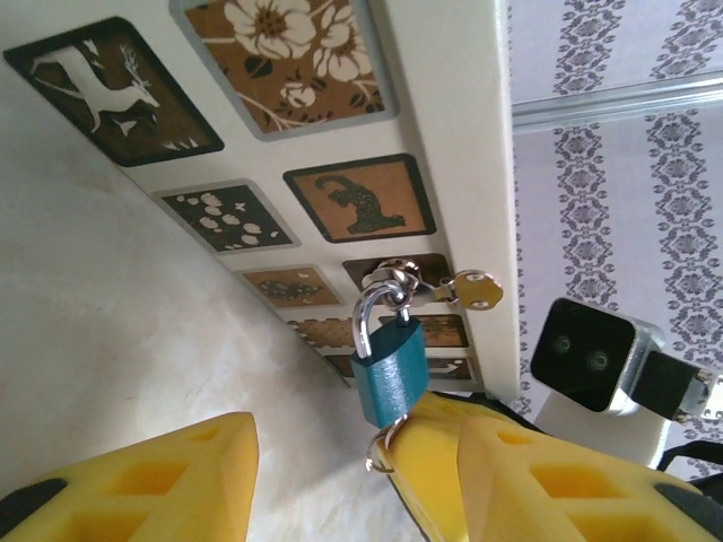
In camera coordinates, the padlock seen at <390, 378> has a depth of 0.125 m.
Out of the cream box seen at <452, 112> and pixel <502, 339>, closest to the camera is the cream box seen at <452, 112>.
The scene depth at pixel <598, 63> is 0.645 m.
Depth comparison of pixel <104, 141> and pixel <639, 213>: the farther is pixel <639, 213>.
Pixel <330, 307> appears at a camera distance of 0.152 m.
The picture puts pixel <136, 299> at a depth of 0.104 m.
